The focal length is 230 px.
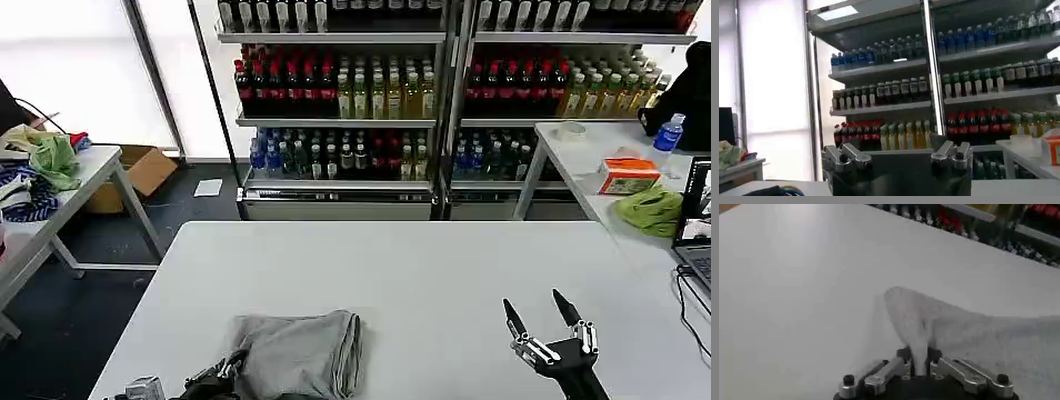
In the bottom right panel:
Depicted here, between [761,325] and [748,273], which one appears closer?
[761,325]

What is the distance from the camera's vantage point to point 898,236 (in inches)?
18.03

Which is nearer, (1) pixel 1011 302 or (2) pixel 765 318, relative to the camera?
(2) pixel 765 318

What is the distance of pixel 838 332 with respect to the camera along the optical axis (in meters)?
0.233

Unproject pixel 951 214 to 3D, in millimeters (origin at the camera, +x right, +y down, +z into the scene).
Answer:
(384, -538, 1392)

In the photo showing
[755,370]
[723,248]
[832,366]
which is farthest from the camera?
[723,248]

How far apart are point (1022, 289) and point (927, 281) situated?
0.716 ft

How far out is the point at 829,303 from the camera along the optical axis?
261 mm

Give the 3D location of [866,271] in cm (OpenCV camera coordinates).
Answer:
(-3.2, -4.2, 33.0)

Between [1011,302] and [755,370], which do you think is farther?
[1011,302]

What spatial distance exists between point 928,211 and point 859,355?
1380 millimetres

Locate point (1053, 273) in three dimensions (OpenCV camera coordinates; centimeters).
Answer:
(42.6, -7.4, 57.3)

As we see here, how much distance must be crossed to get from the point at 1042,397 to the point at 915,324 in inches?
5.70

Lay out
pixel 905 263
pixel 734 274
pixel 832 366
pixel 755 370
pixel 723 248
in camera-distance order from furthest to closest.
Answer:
pixel 905 263 → pixel 723 248 → pixel 734 274 → pixel 832 366 → pixel 755 370

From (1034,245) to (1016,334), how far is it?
154.0 cm

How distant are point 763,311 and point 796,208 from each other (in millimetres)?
270

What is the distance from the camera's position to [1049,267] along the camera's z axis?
1.972 feet

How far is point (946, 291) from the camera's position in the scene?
1.152ft

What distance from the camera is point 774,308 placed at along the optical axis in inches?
9.20

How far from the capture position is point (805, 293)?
26.3 centimetres

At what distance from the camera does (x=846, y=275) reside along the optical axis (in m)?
0.309

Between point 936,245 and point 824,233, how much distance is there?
0.229 metres

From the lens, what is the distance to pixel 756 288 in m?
0.248
